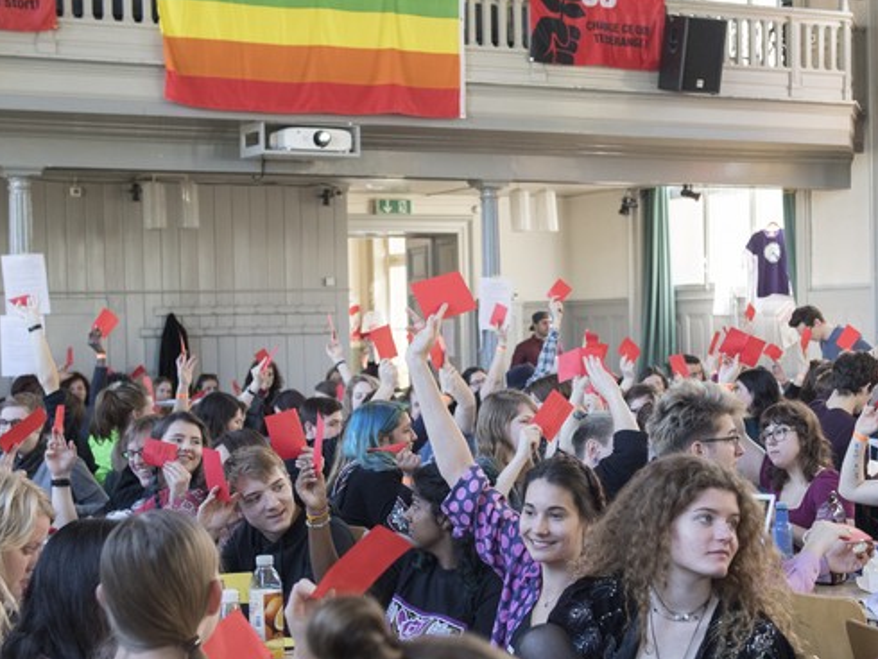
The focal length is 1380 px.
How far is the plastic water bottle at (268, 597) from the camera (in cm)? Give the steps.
Opposite edges: (266, 554), (266, 640)
Physical size: about 24.9 cm
Apparent size = 640 - 554 = 86 px
Depth = focal length * physical size / apparent size = 1380 * 24.9 / 86 = 399.6 cm
